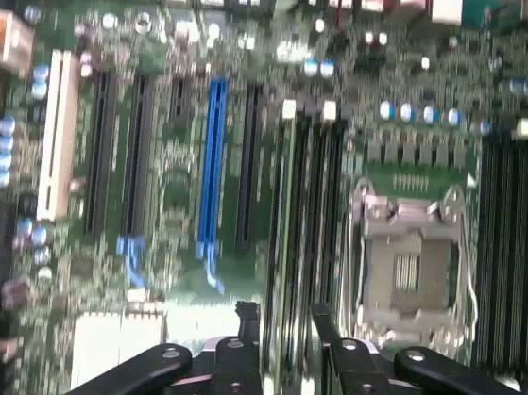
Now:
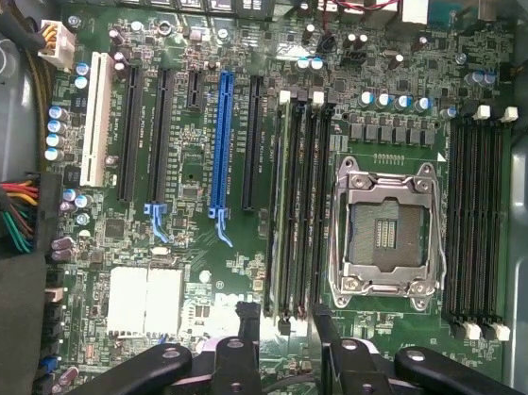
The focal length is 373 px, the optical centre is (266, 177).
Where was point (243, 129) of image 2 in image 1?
[237, 147]
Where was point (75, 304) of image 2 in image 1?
[32, 361]
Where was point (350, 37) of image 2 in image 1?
[367, 36]
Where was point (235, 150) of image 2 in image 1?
[228, 172]
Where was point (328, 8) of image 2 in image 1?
[343, 2]
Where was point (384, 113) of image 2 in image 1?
[406, 129]
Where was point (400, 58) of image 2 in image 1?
[425, 63]
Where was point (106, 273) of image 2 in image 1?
[70, 322]
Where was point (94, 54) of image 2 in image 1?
[55, 56]
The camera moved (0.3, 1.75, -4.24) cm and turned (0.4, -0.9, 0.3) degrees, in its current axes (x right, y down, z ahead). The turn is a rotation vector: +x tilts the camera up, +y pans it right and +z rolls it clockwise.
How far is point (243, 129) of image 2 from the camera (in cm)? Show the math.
Same point in image 1: (237, 147)
Lens distortion: small
Corrected for the turn = (237, 147) rotated by (-0.4, 0.9, -0.3) degrees = (243, 150)
Parallax in y = 150 - 129 = 21 px
Pixels from centre = 150 - 177 = -27 px
Depth = (focal length · move down - pixels from centre · move ahead) / parallax = (373 · 1.75 - (-27) · (-4.24)) / 21 = (652.75 - 114.48) / 21 = 538.27 / 21 = 25.6 cm
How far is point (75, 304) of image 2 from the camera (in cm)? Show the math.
Same point in image 1: (32, 361)
Lens distortion: small
Corrected for the turn = (32, 361) rotated by (-0.4, 0.9, -0.3) degrees = (40, 364)
Parallax in y = 364 - 304 = 60 px
Pixels from centre = 364 - 177 = 187 px
Depth = (focal length · move down - pixels from centre · move ahead) / parallax = (373 · 1.75 - 187 · (-4.24)) / 60 = (652.75 - (-792.88)) / 60 = 1445.63 / 60 = 24.1 cm
